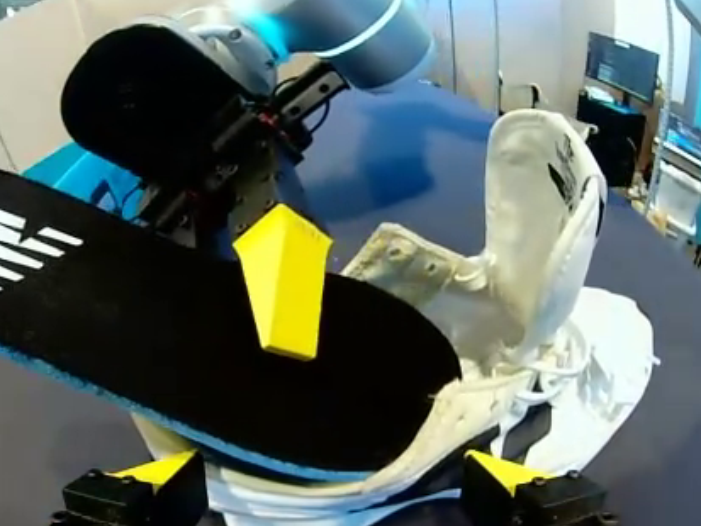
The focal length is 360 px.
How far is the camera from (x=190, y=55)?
0.387ft

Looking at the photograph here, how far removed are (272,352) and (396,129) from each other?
0.562 meters

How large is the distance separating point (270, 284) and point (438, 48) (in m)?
2.244

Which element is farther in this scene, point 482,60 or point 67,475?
point 482,60

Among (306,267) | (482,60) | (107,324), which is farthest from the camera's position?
(482,60)

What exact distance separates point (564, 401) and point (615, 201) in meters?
0.381

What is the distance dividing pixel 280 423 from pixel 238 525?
117mm

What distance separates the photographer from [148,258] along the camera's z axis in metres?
0.082

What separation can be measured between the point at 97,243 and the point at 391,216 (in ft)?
1.055

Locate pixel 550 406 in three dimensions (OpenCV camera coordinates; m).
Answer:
(0.091, 0.060, 0.133)

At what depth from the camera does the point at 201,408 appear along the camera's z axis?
0.071m

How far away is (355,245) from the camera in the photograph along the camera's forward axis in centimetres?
34.0

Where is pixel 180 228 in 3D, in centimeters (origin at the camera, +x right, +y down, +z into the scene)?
(-6.8, -1.6, 13.4)

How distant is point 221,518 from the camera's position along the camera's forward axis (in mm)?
157

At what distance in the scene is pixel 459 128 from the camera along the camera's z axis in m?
0.581

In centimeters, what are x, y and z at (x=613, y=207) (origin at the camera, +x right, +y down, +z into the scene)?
(33.3, -8.5, 36.5)

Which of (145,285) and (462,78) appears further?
(462,78)

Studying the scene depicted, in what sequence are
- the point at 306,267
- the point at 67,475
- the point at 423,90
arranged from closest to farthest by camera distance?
the point at 306,267 → the point at 67,475 → the point at 423,90

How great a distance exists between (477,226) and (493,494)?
30.4 cm

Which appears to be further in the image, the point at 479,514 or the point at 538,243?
the point at 538,243

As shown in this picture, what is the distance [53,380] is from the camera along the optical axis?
0.249 meters

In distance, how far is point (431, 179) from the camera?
0.433 metres

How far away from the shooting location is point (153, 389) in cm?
6.5
